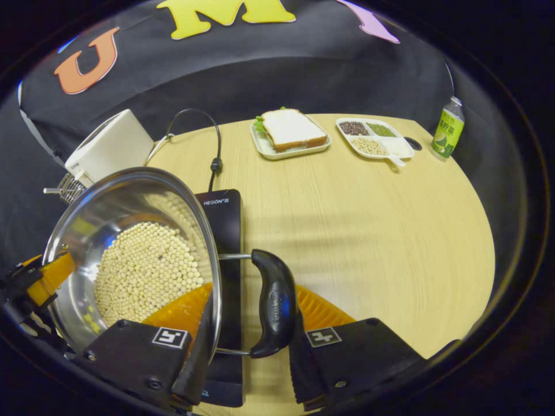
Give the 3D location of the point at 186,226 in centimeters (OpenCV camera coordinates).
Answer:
(-8.5, 2.0, 16.0)

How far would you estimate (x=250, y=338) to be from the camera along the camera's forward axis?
156mm

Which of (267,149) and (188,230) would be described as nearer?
(188,230)

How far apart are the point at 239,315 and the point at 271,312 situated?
3.29 inches

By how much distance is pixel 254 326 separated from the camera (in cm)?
17.0

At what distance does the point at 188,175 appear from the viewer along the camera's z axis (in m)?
0.338

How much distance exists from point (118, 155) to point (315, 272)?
0.445m

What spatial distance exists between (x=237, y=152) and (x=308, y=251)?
267 millimetres

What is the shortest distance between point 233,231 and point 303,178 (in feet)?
0.566

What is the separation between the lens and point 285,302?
0.091 m

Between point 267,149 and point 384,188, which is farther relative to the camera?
point 267,149

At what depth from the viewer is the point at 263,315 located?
88 mm

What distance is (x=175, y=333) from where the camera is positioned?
0.054m

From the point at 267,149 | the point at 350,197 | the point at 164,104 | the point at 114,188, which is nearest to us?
the point at 114,188

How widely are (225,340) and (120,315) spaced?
0.428 ft

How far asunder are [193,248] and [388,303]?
0.250m

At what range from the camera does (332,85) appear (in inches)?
18.02

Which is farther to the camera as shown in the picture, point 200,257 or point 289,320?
point 200,257

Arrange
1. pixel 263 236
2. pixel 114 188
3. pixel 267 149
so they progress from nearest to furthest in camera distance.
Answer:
pixel 114 188 → pixel 263 236 → pixel 267 149

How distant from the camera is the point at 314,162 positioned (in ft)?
1.108

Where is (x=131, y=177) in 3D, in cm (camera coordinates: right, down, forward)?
(-15.1, -3.9, 15.0)

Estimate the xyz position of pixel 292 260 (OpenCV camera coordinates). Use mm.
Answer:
(21, 77, 232)

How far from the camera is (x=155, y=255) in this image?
0.168 meters
